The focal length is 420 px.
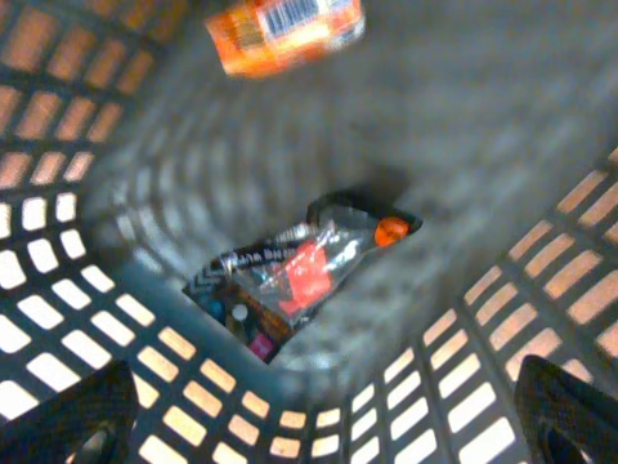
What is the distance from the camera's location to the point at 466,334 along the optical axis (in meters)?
0.220

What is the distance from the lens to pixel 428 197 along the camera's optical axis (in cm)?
25.4

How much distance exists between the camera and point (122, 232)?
0.297m

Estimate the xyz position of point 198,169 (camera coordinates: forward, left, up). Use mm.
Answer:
(278, 72, 41)

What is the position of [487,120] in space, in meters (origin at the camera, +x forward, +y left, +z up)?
(0.235, -0.103, 0.064)

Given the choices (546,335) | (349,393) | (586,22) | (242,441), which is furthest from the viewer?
(349,393)

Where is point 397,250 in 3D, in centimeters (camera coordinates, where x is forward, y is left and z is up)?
(26.5, -5.7, -1.2)

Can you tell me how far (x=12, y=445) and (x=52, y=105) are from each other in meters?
0.197

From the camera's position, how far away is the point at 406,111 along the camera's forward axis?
24.3cm

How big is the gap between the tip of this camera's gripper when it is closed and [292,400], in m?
0.216

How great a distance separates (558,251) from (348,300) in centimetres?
13.0

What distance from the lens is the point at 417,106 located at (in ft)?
0.792

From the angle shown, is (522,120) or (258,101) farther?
(258,101)

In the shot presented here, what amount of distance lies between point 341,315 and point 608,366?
0.166 meters

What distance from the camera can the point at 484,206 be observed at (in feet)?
0.807

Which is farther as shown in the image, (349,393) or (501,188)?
(349,393)

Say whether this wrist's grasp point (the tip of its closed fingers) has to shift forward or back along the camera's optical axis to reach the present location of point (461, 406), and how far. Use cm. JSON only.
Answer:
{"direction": "forward", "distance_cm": 9.3}

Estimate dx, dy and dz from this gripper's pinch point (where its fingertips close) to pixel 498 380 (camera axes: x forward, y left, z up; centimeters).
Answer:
(8.4, -8.0, -3.1)

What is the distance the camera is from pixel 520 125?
231 millimetres

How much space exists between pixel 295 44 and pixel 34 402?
21.2 cm

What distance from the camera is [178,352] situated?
0.278 metres

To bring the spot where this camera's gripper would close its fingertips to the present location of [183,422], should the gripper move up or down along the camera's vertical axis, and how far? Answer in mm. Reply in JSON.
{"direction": "down", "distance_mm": 76}

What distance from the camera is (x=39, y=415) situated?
0.070 metres

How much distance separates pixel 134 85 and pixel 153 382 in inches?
6.89

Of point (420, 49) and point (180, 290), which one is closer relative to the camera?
point (420, 49)

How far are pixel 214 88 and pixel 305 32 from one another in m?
0.085

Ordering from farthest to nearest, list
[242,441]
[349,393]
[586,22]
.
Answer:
[349,393]
[242,441]
[586,22]
